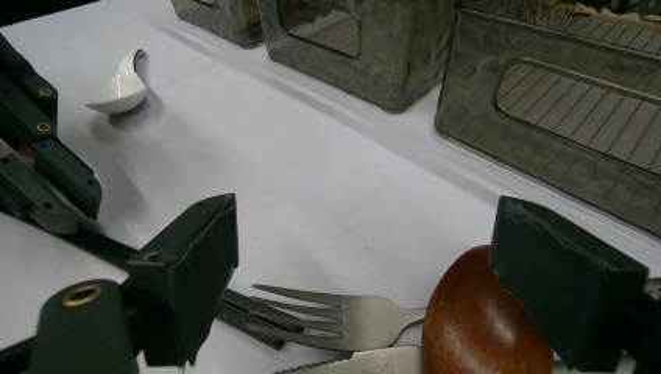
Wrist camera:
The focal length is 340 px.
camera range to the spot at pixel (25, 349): 5.2 cm
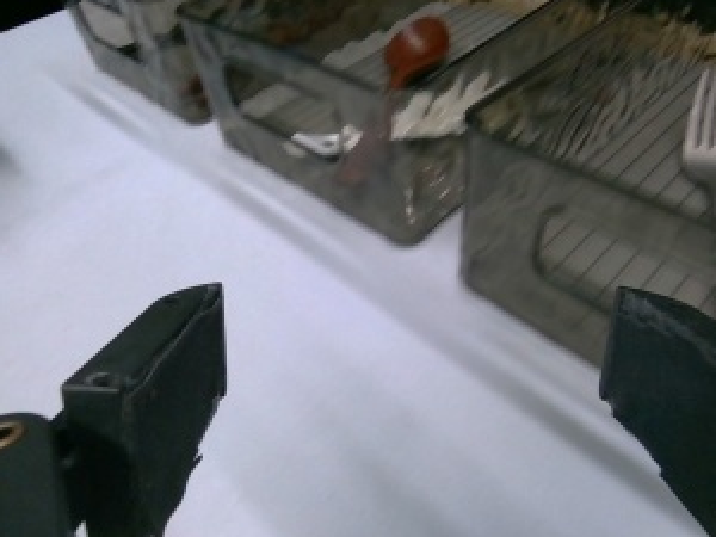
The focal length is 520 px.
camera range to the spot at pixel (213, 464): 17.7 cm
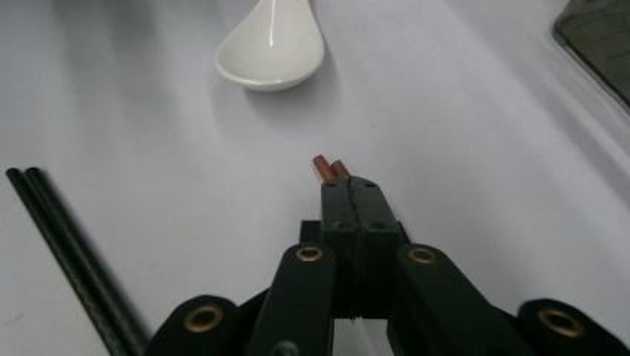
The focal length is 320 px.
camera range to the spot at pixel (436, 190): 12.0 cm
